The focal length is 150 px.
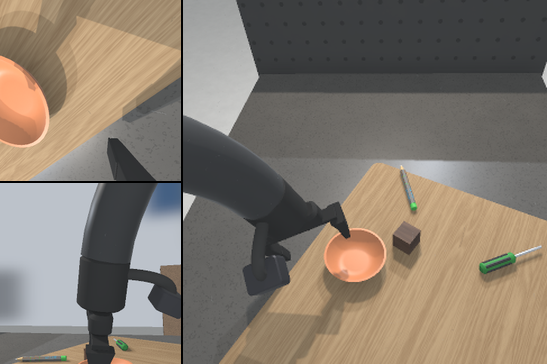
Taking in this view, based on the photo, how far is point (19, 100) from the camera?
5.73 inches

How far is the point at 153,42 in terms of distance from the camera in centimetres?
10.5

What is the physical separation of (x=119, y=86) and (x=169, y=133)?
5.5cm

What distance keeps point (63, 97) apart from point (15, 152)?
112 mm

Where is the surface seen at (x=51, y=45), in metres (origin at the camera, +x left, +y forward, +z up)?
(0.032, 0.122, 0.036)

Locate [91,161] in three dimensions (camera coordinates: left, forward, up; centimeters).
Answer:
(-0.1, 15.9, -7.4)

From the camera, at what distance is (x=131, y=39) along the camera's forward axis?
10.7 centimetres

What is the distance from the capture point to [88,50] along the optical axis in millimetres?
117

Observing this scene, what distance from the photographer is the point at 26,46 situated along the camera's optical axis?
12.7 cm

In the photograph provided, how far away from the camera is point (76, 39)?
4.54 inches

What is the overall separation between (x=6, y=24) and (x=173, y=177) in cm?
19.6

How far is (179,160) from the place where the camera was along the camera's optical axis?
134 mm

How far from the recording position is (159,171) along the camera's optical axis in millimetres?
143

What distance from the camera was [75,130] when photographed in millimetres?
148

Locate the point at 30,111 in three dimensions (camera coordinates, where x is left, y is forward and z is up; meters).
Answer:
(0.060, 0.147, -0.021)
